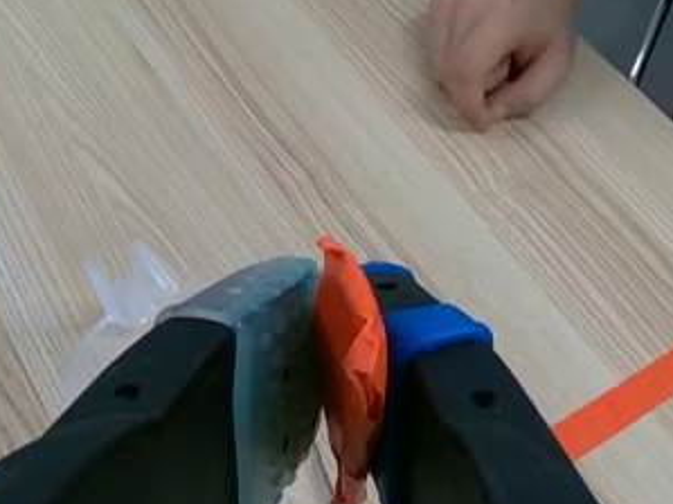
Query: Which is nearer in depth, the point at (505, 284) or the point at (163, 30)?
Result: the point at (505, 284)
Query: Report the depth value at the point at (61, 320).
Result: 17.9 in
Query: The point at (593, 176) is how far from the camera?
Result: 20.1 in
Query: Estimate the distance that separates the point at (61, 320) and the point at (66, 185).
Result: 3.5 in
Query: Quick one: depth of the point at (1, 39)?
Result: 22.5 in
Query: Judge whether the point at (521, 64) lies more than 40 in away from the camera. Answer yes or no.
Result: no
